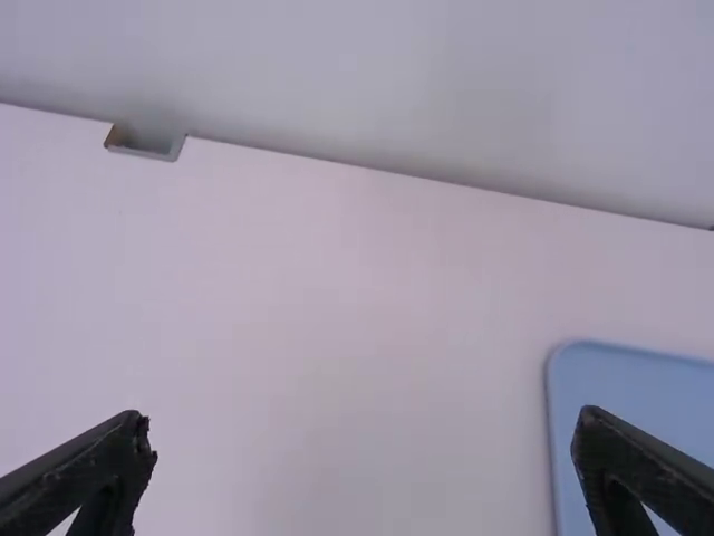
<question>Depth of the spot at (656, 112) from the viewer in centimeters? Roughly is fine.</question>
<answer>From where the picture was taken, the spot at (656, 112) is about 34 centimetres away.</answer>
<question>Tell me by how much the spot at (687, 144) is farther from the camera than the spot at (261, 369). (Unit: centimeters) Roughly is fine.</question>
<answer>Along the optical axis, the spot at (687, 144) lies beyond the spot at (261, 369) by 5 centimetres.</answer>
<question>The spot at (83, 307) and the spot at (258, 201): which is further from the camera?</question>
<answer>Given the spot at (83, 307) and the spot at (258, 201), the farther one from the lens is the spot at (258, 201).</answer>
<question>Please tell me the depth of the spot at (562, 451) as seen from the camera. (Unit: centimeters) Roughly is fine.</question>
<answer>In this image, the depth of the spot at (562, 451) is roughly 31 centimetres.</answer>
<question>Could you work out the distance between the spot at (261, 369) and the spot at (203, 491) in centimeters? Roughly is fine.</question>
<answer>The straight-line distance between the spot at (261, 369) and the spot at (203, 491) is 8 centimetres.</answer>
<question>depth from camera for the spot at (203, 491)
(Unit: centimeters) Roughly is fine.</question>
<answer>The spot at (203, 491) sits 27 centimetres from the camera.</answer>
